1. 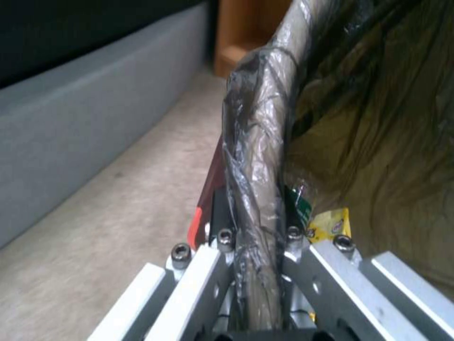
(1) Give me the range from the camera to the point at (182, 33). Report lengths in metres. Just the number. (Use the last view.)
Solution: 0.597
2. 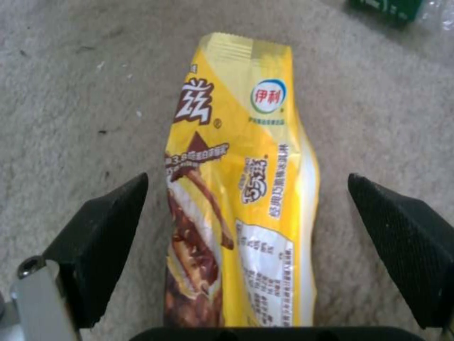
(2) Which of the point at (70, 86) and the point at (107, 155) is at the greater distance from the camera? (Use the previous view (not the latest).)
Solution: point at (107, 155)
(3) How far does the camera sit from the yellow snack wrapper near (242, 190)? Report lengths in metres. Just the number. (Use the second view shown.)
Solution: 0.106
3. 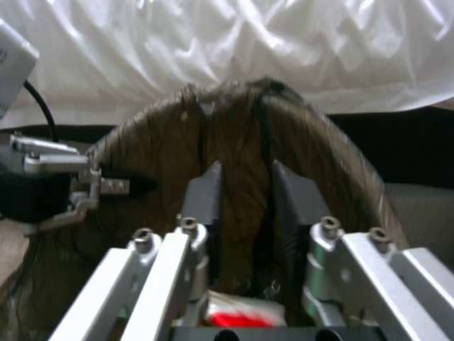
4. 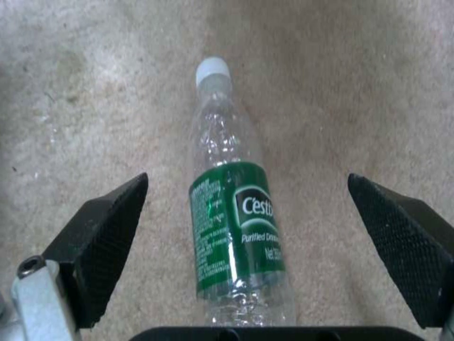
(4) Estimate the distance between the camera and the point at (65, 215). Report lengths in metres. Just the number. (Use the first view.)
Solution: 0.426
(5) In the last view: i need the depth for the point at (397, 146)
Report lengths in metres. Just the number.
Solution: 0.209
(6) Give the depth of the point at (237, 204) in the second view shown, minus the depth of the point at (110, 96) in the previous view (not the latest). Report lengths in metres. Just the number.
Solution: -0.310
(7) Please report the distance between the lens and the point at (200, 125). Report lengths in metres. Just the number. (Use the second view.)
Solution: 0.117
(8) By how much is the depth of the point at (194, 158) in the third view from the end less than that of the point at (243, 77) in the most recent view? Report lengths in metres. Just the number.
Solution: 0.132
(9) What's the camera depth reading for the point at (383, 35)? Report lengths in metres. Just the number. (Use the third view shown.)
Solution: 0.347
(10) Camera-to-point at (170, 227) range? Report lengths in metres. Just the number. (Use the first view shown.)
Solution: 0.474
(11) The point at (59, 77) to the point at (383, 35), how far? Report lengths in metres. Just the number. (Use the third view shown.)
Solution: 0.538
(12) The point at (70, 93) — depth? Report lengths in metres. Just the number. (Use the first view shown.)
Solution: 0.380
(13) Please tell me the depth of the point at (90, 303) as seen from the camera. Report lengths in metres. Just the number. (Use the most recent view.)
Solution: 0.077
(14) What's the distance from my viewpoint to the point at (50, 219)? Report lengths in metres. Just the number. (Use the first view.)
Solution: 0.417
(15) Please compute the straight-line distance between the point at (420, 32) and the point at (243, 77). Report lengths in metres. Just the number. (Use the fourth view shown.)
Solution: 0.189
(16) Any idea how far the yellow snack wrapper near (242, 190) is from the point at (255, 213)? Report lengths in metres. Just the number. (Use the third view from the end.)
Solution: 0.010
